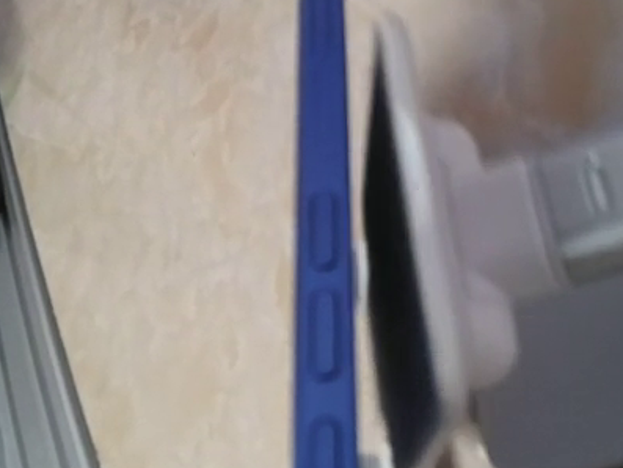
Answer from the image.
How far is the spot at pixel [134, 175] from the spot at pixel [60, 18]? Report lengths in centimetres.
approximately 19.0 cm
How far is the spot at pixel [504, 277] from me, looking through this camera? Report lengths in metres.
approximately 0.120 m
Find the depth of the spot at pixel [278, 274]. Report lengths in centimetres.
approximately 23.6 cm
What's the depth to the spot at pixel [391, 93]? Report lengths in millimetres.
approximately 111 mm
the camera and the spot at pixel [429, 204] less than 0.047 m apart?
no
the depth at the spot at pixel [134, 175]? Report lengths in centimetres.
approximately 32.5 cm
